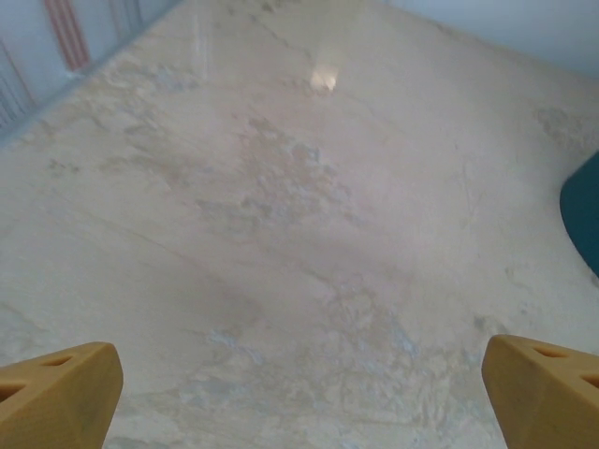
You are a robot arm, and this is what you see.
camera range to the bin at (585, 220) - 325 mm
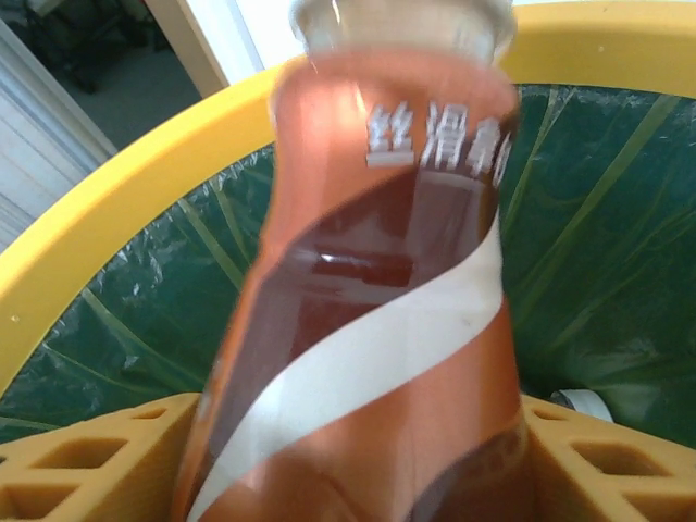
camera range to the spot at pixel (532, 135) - 140 mm
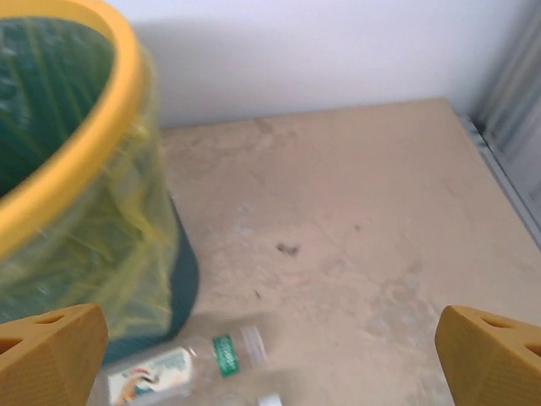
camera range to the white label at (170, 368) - 319 mm
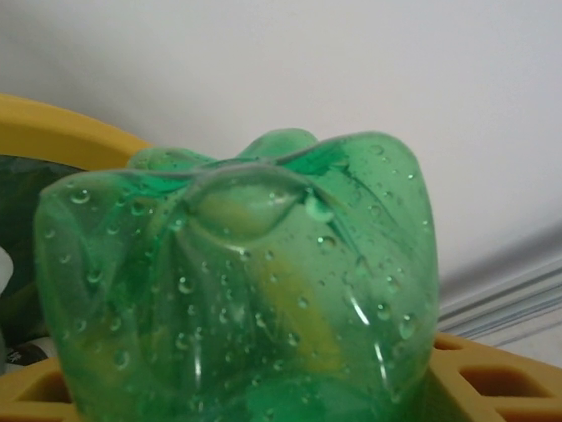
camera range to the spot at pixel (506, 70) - 387 mm
